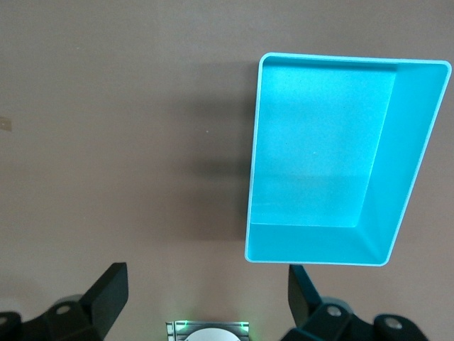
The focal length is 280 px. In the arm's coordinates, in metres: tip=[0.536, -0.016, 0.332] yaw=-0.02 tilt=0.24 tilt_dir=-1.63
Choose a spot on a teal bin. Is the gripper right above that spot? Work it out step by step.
Teal bin: at (411, 142)
Where the gripper would land: (222, 138)
Offset right in the image ≈ 0.279 m
Offset up in the image ≈ 0.013 m
Image right, in the arm's axes = (cos(yaw), sin(yaw)) = (cos(-0.02), sin(-0.02)) = (1.000, -0.020)
Image up, in the arm's axes = (-sin(yaw), cos(yaw)) = (0.020, 1.000)
Move = offset right × image right + offset up × image up = 0.279 × (1.000, -0.020) + 0.013 × (0.020, 1.000) = (0.279, 0.007) m
New position = tip + move = (0.536, -0.016) + (0.279, 0.007) = (0.815, -0.009) m
Distance to move = √(0.279² + 0.007²) = 0.279 m
Lined up (within 0.02 m)? 0.279 ≥ 0.02, so no
